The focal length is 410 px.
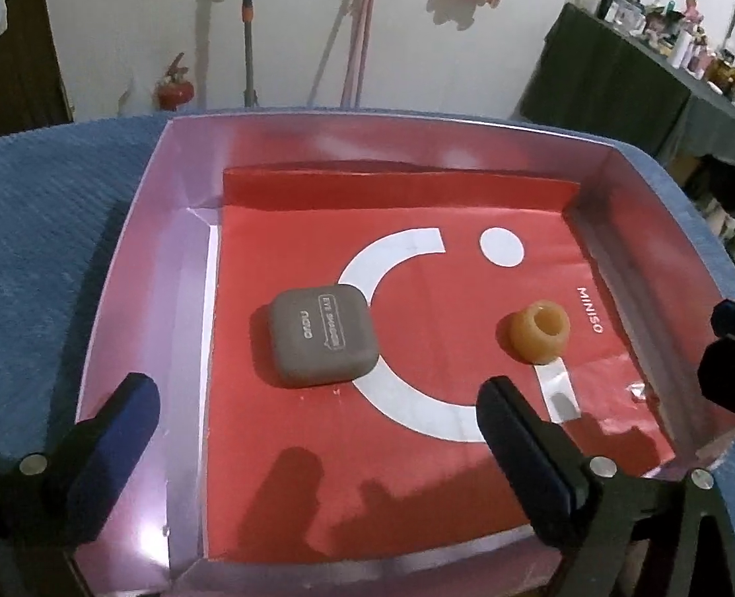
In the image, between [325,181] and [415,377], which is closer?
[415,377]

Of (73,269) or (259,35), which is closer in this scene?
(73,269)

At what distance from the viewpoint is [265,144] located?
0.21 m

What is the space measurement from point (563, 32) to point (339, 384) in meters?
1.64

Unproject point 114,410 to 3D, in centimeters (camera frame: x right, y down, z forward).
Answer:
(-6.0, 2.9, 8.2)

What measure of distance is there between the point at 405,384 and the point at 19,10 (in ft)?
4.46

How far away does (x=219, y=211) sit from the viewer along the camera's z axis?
24.2 centimetres

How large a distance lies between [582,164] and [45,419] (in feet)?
1.24

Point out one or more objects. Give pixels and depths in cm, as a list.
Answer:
- tray [133,265]: 14.6 cm

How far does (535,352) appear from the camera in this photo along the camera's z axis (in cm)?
21.2

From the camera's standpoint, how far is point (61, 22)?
0.82 meters

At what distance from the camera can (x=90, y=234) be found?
214mm

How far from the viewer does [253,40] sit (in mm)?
1106

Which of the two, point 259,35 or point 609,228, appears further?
point 259,35

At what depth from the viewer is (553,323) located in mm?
216

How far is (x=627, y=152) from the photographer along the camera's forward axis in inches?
16.71

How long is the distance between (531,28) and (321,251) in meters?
1.54

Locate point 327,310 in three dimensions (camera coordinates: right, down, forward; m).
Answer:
(-0.019, 0.006, 0.193)
